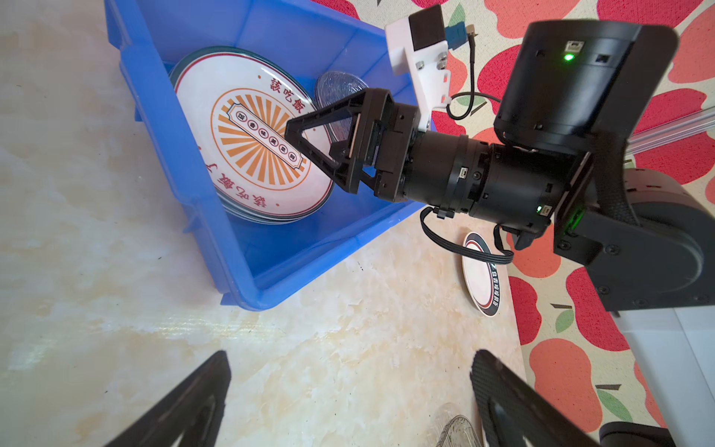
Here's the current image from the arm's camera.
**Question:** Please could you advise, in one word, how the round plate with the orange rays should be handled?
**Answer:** Gently

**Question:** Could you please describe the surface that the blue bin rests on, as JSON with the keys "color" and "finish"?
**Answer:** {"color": "beige", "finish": "glossy, marble-like"}

**Question:** Give an estimate of the distance between the spot at 248,155 and the point at 473,342. I need it in cm.
**Answer:** 52.6

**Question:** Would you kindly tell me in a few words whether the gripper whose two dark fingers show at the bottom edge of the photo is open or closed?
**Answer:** It is open.

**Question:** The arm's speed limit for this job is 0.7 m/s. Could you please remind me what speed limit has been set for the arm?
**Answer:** The arm's speed limit is 0.7 m/s.

